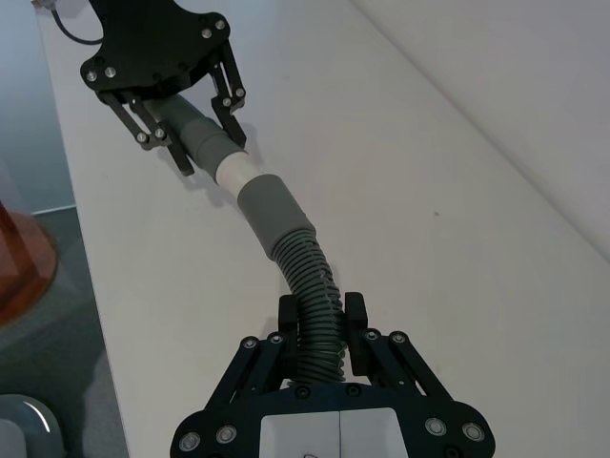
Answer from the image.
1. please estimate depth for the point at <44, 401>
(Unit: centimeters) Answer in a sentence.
The range from the camera to the point at <44, 401> is 86.0 centimeters.
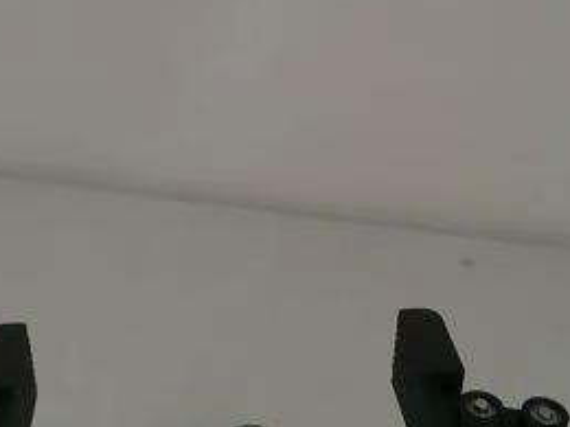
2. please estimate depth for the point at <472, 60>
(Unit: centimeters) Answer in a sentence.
The range from the camera to the point at <472, 60> is 51.3 centimeters.
